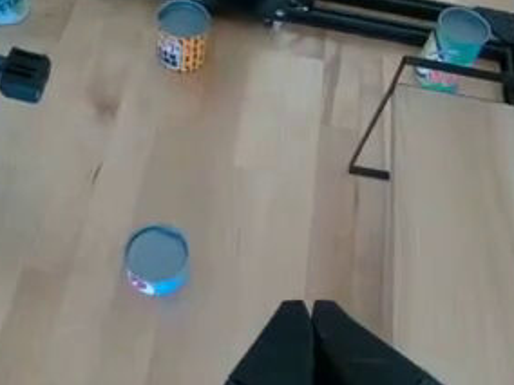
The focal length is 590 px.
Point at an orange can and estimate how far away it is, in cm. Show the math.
Pixel: (185, 18)
Endpoints: (158, 35), (207, 35)
Span in pixels = 207 - 158 = 49 px
Real span ≈ 5.7 cm
Depth = focal length · real span / span in pixels = 590 · 5.7 / 49 = 68.6 cm
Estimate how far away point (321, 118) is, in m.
0.718
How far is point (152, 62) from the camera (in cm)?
72.7
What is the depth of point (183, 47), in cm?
68.9
